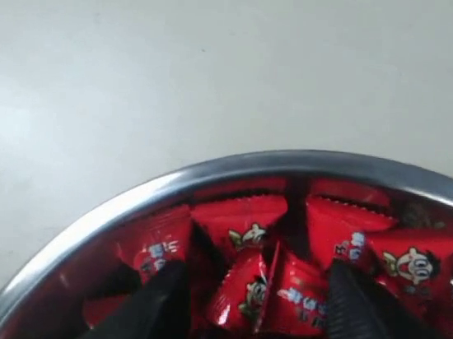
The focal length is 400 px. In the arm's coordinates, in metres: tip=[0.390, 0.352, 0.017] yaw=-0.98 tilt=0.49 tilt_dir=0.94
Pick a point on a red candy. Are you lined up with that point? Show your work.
Red candy: pixel (236, 224)
Where the gripper would land: (265, 283)
Error right in the picture: about -0.009 m
Error up in the picture: about 0.018 m
Picture right, in the arm's axes = (cos(yaw), sin(yaw)) = (cos(-0.98), sin(-0.98)) = (0.557, -0.830)
Picture up, in the arm's axes = (-sin(yaw), cos(yaw)) = (0.830, 0.557)
Move = error right * picture right + error up * picture up = -0.009 * (0.557, -0.830) + 0.018 * (0.830, 0.557) = (0.010, 0.017) m
Target = tip + move = (0.390, 0.352) + (0.010, 0.017) = (0.400, 0.369) m
Distance to move = sqrt(0.010^2 + 0.017^2) = 0.01972 m
Lined up (within 0.02 m)? 0.01972 < 0.02, so yes
